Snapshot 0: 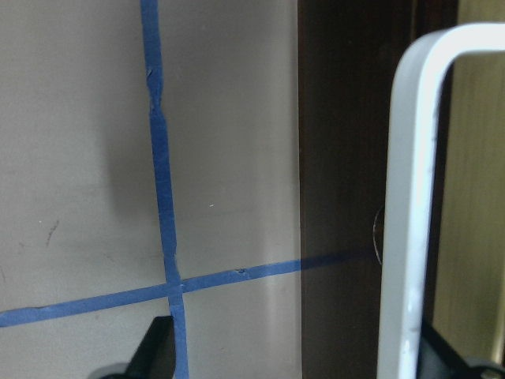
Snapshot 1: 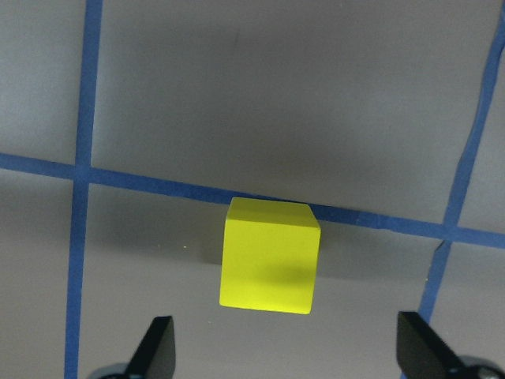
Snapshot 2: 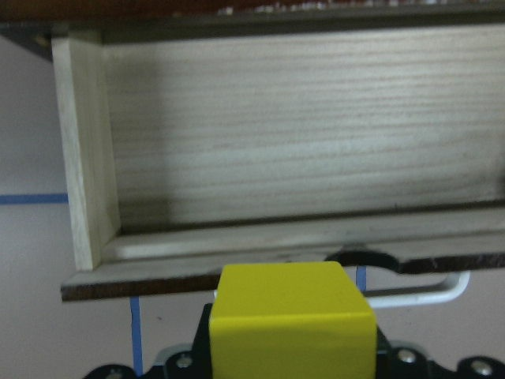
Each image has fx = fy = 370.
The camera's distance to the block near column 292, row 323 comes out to 4.2 in.
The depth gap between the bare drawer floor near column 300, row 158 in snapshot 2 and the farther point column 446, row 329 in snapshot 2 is 4.1 in.
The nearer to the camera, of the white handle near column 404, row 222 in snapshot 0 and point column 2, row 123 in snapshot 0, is the white handle near column 404, row 222 in snapshot 0.
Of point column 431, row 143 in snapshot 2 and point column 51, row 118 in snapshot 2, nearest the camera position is point column 431, row 143 in snapshot 2.
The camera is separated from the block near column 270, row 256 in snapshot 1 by 7.2 in.
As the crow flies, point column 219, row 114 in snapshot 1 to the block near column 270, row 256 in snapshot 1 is 3.7 in.
